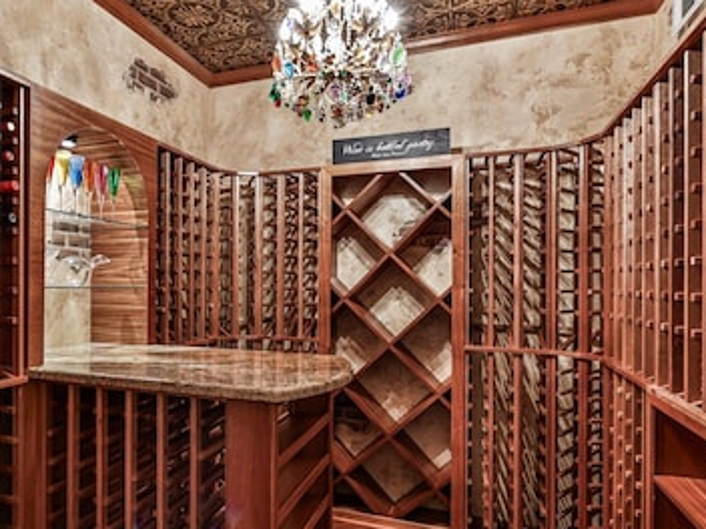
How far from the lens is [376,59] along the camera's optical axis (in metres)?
2.08

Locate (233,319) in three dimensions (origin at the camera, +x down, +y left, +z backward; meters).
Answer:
(0.33, 0.73, -3.16)

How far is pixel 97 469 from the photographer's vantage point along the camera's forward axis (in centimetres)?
154

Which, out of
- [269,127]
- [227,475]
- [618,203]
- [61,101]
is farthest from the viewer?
[269,127]

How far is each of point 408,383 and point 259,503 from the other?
2.08 metres

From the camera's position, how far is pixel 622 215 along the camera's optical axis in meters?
2.38

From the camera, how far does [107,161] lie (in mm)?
2233

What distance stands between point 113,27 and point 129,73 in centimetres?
24

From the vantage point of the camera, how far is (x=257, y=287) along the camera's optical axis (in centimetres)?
320

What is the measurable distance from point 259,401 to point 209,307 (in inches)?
65.9

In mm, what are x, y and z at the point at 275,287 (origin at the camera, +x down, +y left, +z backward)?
(144, 491, -3256)

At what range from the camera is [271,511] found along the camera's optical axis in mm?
1382

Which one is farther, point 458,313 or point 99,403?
point 458,313

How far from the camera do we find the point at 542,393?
3046 millimetres

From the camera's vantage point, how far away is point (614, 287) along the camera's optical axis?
2506 millimetres

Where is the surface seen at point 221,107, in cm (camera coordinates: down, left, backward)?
(-112, 96, -378)

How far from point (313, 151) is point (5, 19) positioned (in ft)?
6.44

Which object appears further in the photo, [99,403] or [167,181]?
[167,181]

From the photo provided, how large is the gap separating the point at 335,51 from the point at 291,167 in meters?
1.70

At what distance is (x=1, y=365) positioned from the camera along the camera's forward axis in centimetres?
152

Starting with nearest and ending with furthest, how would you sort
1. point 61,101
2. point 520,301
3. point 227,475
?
point 227,475
point 61,101
point 520,301

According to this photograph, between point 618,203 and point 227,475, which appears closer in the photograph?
point 227,475
